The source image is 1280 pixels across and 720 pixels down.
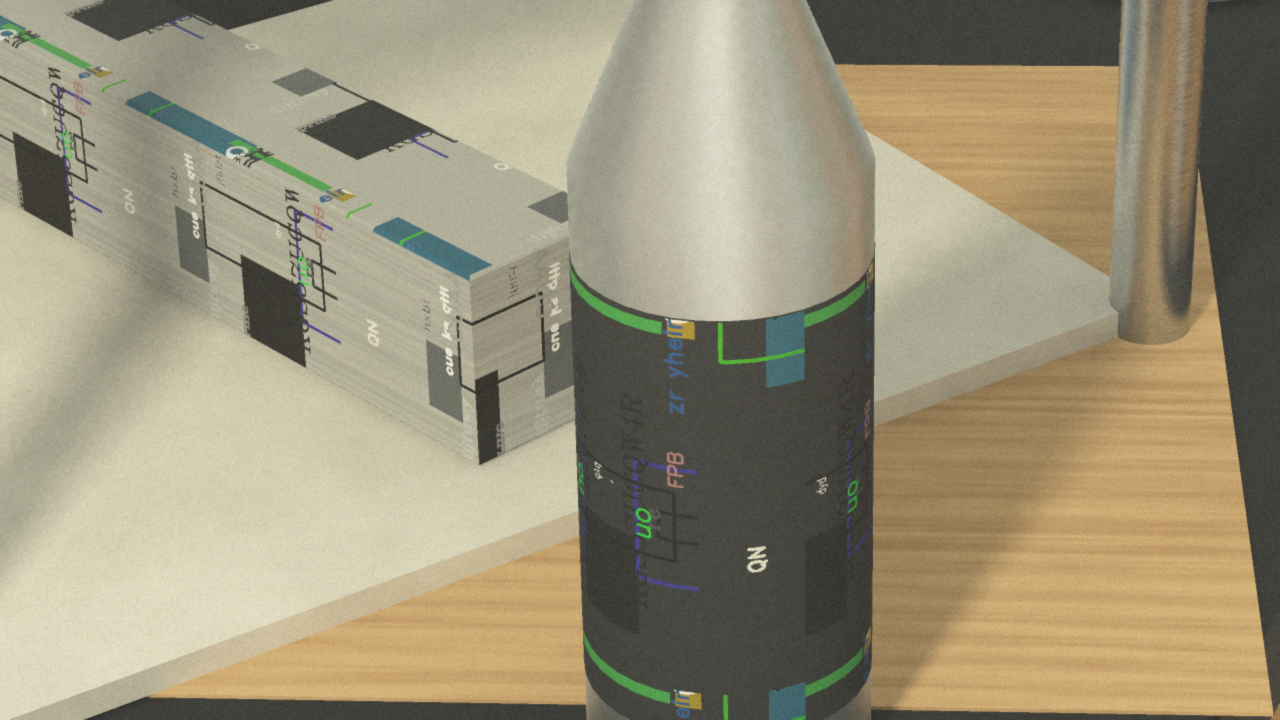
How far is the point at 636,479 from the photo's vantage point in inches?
26.44

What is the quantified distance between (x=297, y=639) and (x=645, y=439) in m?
0.115

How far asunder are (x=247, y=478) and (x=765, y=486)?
0.161m

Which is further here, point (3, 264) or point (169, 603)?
point (3, 264)

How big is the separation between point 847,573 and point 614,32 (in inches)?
12.44

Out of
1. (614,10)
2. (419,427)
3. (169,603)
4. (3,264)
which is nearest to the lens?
(169,603)

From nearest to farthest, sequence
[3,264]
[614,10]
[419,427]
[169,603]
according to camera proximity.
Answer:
1. [169,603]
2. [419,427]
3. [3,264]
4. [614,10]

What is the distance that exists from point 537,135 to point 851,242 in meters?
0.280

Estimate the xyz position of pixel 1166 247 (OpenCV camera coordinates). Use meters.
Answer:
(0.113, -0.024, 0.832)

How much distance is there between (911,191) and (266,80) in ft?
0.502

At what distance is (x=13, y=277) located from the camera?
87.0 centimetres

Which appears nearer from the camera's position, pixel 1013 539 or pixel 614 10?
pixel 1013 539

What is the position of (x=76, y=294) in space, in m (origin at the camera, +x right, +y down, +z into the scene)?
(-0.125, -0.015, 0.863)

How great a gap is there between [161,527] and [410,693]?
74 mm

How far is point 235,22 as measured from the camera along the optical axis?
1.003 metres

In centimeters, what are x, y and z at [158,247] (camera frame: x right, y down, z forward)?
(-10.7, -2.5, 85.8)

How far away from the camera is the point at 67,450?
0.804 metres

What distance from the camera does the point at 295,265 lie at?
32.21 inches

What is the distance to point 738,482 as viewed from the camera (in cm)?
66.6

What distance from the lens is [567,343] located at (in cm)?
79.9

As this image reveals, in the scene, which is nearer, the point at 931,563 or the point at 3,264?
the point at 931,563

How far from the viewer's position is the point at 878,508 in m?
0.788

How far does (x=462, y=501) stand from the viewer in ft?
2.567
